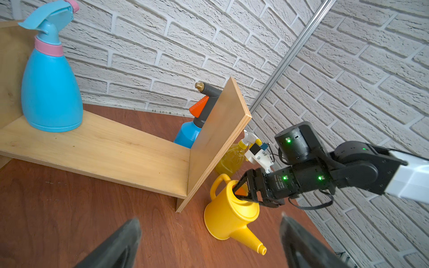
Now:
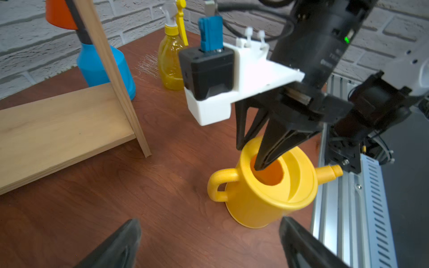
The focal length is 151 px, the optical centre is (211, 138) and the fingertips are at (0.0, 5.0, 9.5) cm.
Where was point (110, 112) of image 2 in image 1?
[180, 170]
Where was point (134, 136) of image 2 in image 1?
[184, 197]
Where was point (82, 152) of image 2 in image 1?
[154, 187]
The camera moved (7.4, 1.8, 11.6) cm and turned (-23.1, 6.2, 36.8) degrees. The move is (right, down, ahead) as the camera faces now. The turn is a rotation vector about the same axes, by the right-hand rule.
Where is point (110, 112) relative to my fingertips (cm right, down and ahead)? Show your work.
Match in image 1: (180, 170)
Lens distortion: small
Without the rotation = (180, 170) rotated by (23.1, -6.2, -36.8) degrees = (171, 130)
Shift in x = 171 - 110 = 61 px
Pixels from centre = 171 - 211 = -40 px
Depth = (focal length × move right - pixels from centre × move ahead) / shift = (151 × 7.4 - (-40) × 11.6) / 61 = (1117.4 - (-464)) / 61 = 1581.4 / 61 = 25.9 cm
Right of the camera ≈ -17.3 cm
Down from the camera ≈ -4.2 cm
From the fingertips = (right, down, depth) - fingertips = (-17.3, -4.2, 25.9) - (0.0, 5.0, 9.5) = (-17.3, -9.2, 16.4) cm
Would the fingertips close on that exact spot? no
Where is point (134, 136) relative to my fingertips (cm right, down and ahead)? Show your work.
Match in image 1: (184, 197)
Lens distortion: small
Without the rotation = (184, 197) rotated by (23.1, -6.2, -36.8) degrees = (191, 146)
Shift in x = 191 - 134 = 57 px
Pixels from centre = 191 - 211 = -20 px
Depth = (focal length × move right - pixels from centre × move ahead) / shift = (151 × 7.4 - (-20) × 11.6) / 57 = (1117.4 - (-232)) / 57 = 1349.4 / 57 = 23.7 cm
Right of the camera = (x - centre x) × depth / focal length = (134 - 211) × 23.7 / 151 = -12.1 cm
Down from the camera = (y - centre y) × depth / focal length = (136 - 138) × 23.7 / 151 = -0.3 cm
From the fingertips = (right, down, depth) - fingertips = (-12.1, -0.3, 23.7) - (0.0, 5.0, 9.5) = (-12.1, -5.3, 14.2) cm
Would the fingertips close on that exact spot? no
